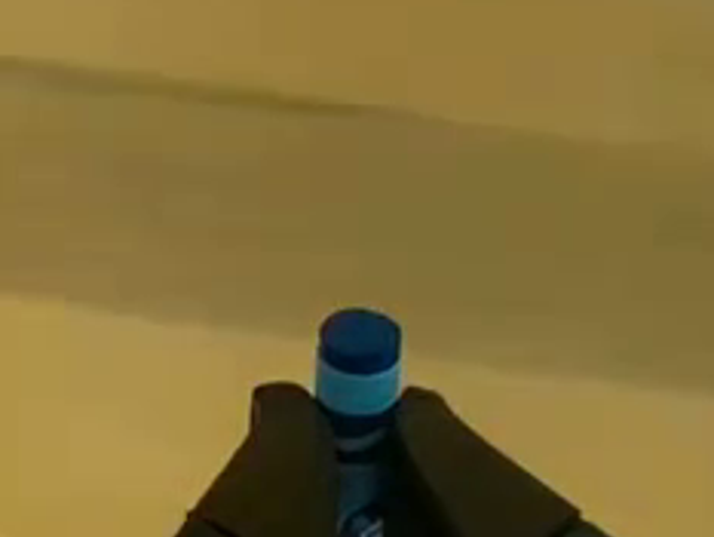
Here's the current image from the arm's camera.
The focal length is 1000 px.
### Need depth of the blue crayon at (350,412) from the camera. Use cm.
Depth: 10cm.

### Q: distance between the blue crayon at (350,412) and the point at (669,406)? Use cm.
That's roughly 11cm.

### The point at (191,188) farther than the point at (418,501) by? Use cm.
Roughly 9cm.

### Measure the straight-line distance from the point at (191,188) to the point at (418,501). Use cm.
The distance is about 10cm.

### Judging from the image, how far is the point at (605,182) from the point at (430,158)? Use cm.
Close to 3cm.

### What's the camera depth reading for the point at (298,299)? Use cm.
About 18cm.

### depth of the point at (605,182)
Use cm.
The point at (605,182) sits about 17cm away.

